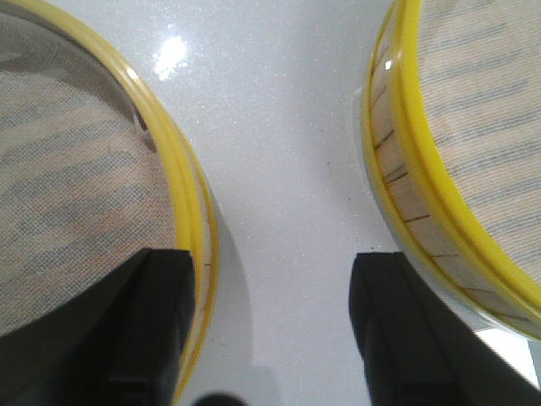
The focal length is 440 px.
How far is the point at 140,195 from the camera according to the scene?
0.185 metres

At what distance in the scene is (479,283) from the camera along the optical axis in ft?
0.559

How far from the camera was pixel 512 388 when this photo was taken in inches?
2.70

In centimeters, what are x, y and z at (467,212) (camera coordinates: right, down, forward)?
(6.6, 0.3, 14.8)

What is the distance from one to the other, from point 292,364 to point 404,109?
123 mm

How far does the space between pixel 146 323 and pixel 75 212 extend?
113mm

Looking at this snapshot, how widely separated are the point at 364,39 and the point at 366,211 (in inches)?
3.55

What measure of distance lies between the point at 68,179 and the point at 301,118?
0.363 feet

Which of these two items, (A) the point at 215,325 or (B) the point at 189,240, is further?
(A) the point at 215,325

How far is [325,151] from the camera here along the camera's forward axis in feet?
0.720

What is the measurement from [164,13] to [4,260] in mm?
140

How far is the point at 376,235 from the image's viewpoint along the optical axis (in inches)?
8.42

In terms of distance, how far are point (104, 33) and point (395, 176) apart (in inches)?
6.40

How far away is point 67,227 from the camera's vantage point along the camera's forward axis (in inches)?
7.22

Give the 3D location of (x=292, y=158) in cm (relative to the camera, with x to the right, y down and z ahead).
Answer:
(1.1, -2.2, 21.9)

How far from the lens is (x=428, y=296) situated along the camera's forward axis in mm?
95

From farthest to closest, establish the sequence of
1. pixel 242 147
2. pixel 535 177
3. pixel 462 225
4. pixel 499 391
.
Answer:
pixel 242 147, pixel 535 177, pixel 462 225, pixel 499 391

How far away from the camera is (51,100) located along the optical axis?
0.626 feet

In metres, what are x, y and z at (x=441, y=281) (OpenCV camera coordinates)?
(0.077, 0.035, 0.202)

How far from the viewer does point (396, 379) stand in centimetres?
7.6

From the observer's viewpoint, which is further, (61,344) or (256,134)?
(256,134)

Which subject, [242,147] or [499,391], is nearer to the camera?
[499,391]

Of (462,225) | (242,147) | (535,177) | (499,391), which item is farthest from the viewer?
(242,147)
